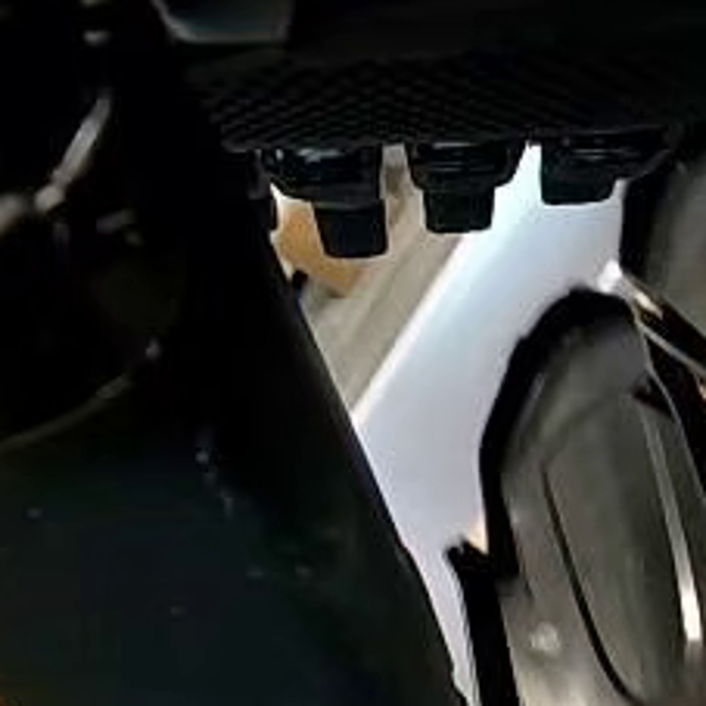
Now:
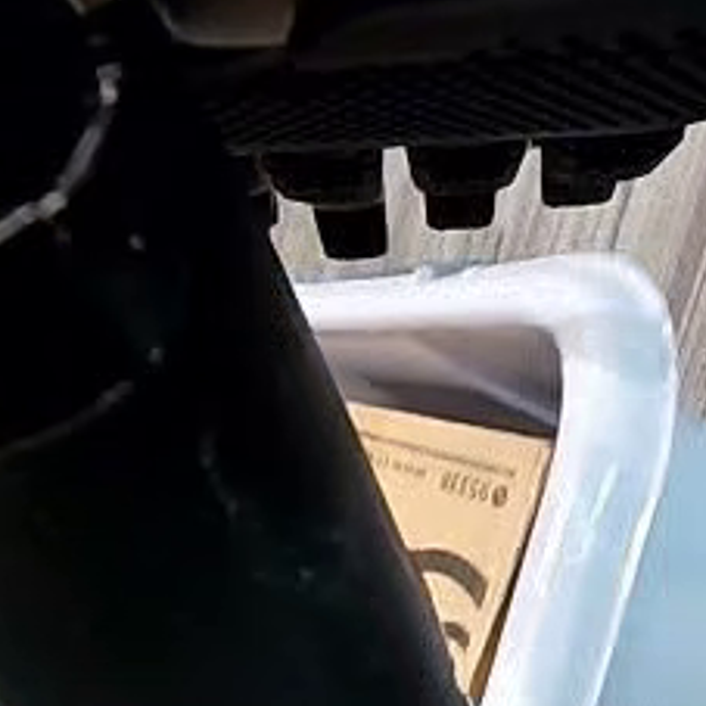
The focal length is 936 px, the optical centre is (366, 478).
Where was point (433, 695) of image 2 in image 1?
on the gripper
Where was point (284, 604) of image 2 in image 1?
on the gripper
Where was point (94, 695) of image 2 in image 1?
on the gripper
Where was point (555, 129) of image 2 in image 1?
on the gripper
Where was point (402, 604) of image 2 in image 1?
on the gripper
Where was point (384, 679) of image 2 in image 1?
on the gripper
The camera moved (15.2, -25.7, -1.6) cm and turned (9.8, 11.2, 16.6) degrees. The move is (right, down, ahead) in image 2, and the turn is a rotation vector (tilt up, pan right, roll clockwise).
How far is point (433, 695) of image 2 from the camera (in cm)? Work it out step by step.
In image 1: it moves with the camera, so can't triangulate
Estimated depth ≈ 7.2 cm
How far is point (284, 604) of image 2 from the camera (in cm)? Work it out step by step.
In image 1: it moves with the camera, so can't triangulate
Estimated depth ≈ 6.1 cm
